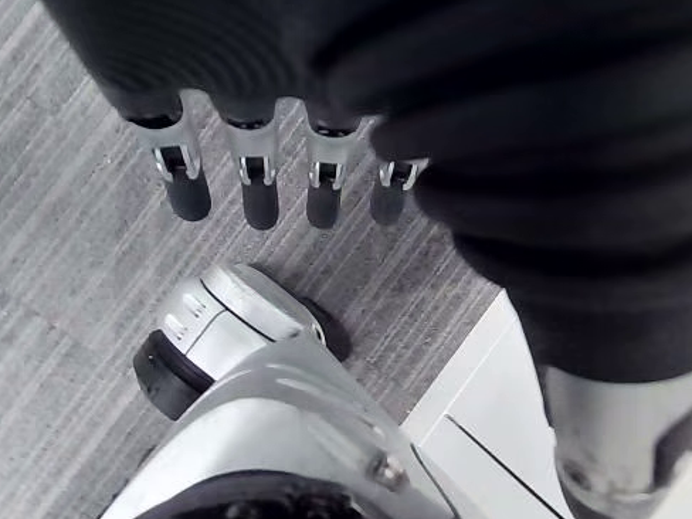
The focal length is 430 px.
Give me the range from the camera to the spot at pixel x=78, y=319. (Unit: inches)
22.8
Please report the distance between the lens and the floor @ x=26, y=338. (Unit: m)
0.578
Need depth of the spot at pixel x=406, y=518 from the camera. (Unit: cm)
9.1
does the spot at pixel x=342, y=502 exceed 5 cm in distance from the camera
Yes.
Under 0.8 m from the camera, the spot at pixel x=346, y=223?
Yes.
